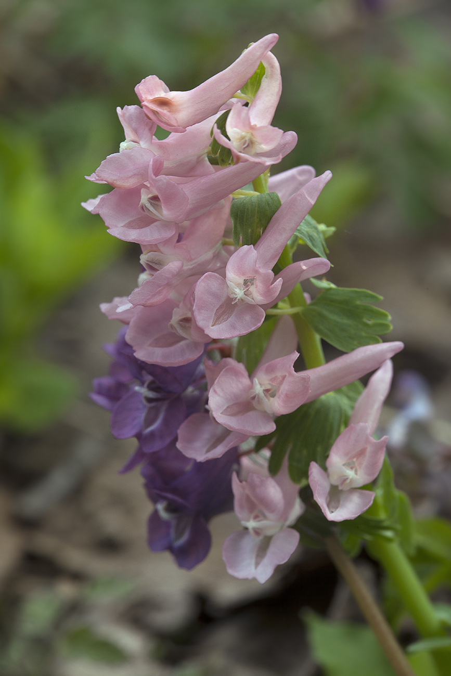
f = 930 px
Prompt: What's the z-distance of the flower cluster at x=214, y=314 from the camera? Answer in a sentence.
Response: The flower cluster at x=214, y=314 is at a depth of 0.093 meters.

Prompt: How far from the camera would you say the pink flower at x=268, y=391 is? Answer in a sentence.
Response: From the viewpoint of this photo, the pink flower at x=268, y=391 is 0.096 meters away.

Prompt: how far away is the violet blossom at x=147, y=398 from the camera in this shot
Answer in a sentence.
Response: Judging by eye, the violet blossom at x=147, y=398 is 0.106 meters from the camera.

